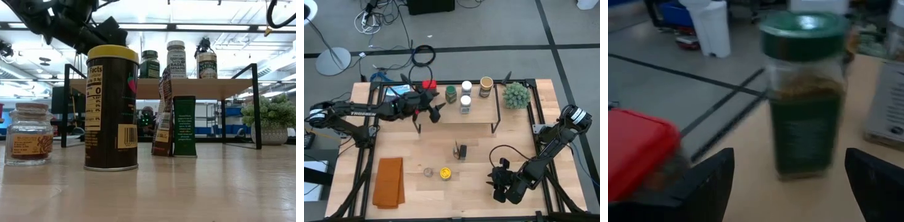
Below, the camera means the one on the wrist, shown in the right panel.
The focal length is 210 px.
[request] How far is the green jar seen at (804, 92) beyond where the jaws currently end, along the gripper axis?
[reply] Estimated 1.4cm.
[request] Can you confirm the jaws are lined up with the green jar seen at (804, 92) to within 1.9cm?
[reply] no
